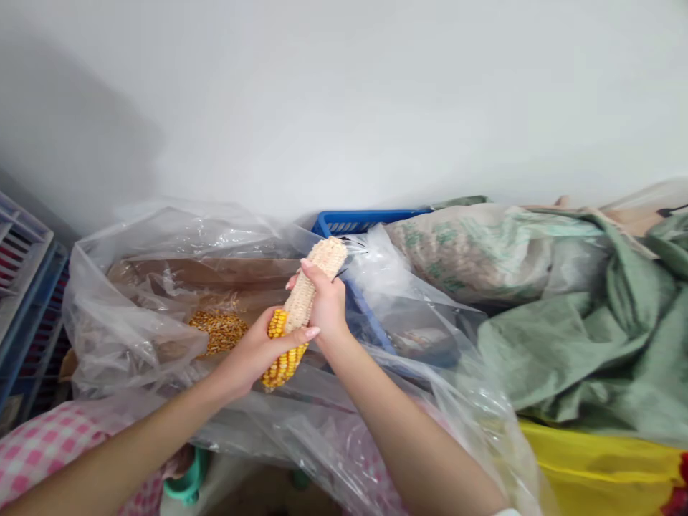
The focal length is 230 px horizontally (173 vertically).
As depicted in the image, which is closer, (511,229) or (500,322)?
(500,322)

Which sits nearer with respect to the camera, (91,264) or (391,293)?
(91,264)

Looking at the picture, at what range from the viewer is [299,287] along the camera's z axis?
25.5 centimetres

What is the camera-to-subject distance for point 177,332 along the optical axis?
22.7cm

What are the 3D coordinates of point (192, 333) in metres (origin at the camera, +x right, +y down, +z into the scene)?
(-0.187, 0.127, 0.245)

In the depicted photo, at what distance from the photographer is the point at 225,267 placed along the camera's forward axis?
49.3 cm

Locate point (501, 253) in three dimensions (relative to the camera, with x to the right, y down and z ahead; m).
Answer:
(0.248, -0.010, 0.451)

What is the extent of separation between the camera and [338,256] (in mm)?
264

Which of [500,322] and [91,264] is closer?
[91,264]

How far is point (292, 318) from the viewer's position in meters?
0.244

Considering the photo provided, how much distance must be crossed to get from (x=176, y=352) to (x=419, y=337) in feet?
1.610

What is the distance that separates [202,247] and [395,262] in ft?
1.281

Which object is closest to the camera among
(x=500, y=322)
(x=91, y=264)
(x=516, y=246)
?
(x=91, y=264)

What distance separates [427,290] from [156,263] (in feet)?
1.712

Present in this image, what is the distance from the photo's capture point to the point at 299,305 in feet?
0.816

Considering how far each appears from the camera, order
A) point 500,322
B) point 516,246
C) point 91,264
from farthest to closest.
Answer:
point 516,246
point 500,322
point 91,264

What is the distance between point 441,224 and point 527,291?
208mm

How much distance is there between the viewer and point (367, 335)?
37.4cm

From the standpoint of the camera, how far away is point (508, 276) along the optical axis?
45.0 centimetres

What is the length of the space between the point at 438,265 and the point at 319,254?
0.334 metres

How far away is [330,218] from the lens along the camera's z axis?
0.583 m

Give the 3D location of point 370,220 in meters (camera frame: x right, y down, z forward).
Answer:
(0.065, -0.134, 0.643)

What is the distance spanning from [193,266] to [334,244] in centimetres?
44.1
